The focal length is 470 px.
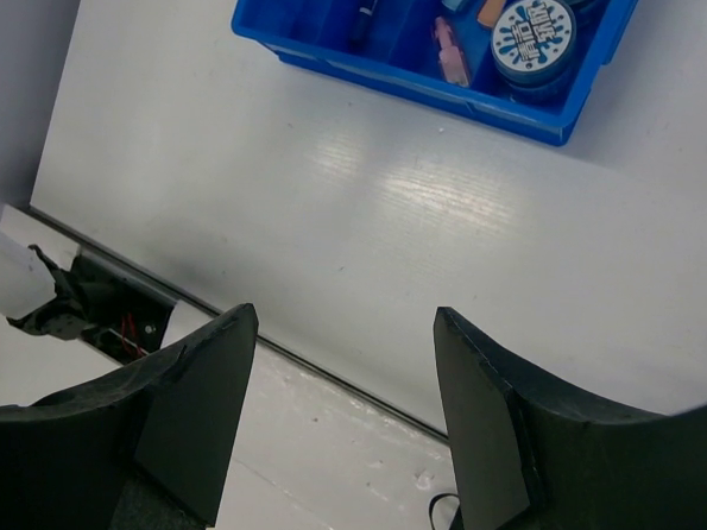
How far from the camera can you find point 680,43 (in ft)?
1.23

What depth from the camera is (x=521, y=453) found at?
67 millimetres

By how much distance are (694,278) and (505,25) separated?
25.6cm

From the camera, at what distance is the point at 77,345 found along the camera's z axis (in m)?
0.69

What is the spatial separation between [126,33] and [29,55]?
0.18 meters

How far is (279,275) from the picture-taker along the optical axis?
1.781 ft

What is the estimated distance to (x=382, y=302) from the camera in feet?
1.60

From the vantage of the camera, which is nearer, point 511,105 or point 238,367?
point 238,367

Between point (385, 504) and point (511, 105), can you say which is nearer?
point (511, 105)

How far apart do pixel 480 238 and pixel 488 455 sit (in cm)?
37.9

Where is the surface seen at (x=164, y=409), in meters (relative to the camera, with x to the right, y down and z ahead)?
(-0.034, 0.026, 0.083)

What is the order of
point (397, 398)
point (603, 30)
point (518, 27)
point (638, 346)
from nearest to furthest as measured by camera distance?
point (603, 30)
point (518, 27)
point (638, 346)
point (397, 398)

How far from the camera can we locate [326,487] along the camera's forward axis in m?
0.52

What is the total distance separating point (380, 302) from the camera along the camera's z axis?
490 millimetres

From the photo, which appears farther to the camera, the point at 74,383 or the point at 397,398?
the point at 74,383

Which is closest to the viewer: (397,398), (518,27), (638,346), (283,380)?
(518,27)

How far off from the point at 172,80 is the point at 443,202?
40.5 cm

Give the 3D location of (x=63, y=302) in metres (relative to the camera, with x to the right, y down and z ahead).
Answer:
(-0.328, 0.042, 0.528)

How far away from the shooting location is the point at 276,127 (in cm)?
54.3

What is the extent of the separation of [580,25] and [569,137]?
0.09 metres

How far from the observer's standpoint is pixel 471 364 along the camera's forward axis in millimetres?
97

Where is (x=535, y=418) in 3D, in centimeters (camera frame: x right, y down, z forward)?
(2.5, 2.1, 6.4)

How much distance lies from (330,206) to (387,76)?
0.16 m
